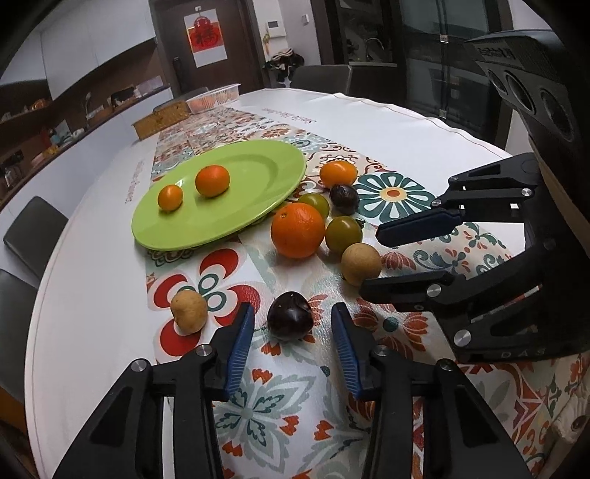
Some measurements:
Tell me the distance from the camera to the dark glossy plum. About 0.116 m.
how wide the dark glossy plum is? About 0.025 m.
